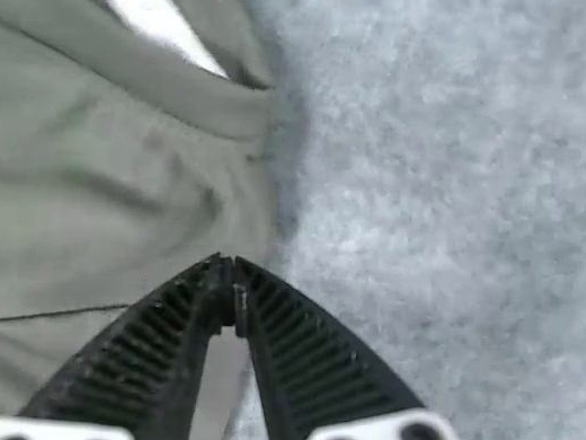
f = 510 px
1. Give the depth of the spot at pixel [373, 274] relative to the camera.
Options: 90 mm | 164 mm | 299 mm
164 mm
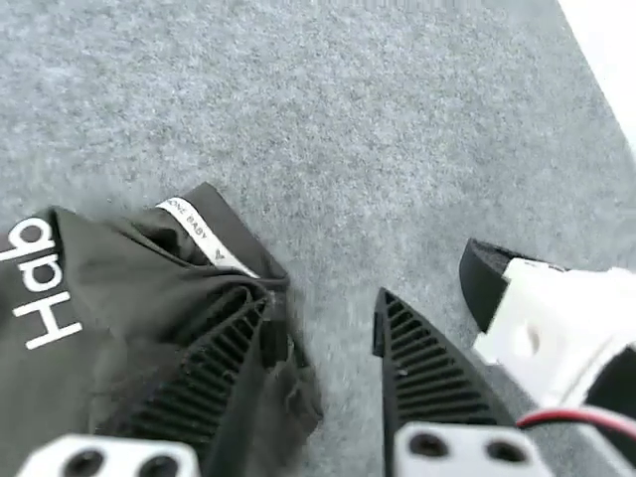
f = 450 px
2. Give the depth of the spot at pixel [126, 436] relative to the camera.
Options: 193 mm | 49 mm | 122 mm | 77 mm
77 mm
